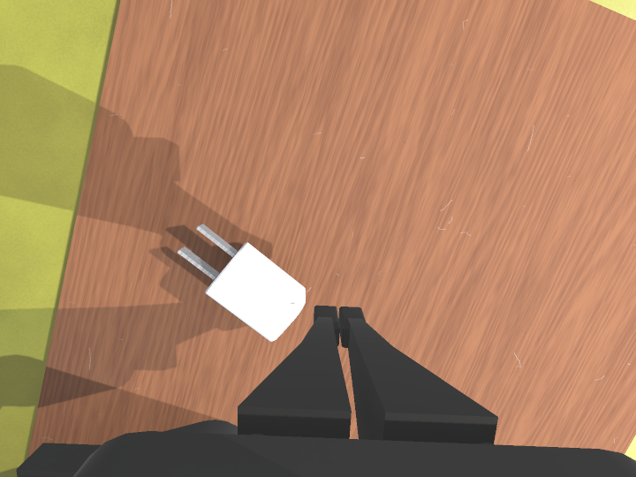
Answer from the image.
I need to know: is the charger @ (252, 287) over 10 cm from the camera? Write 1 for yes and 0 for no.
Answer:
1
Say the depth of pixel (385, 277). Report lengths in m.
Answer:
Looks like 0.159 m.
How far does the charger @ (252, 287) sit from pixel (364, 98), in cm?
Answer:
~9.2 cm
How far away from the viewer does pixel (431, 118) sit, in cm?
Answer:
That's 14.6 cm.
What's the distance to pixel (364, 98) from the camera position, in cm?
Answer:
I'd estimate 14.3 cm.
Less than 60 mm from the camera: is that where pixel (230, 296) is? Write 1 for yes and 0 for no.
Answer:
0
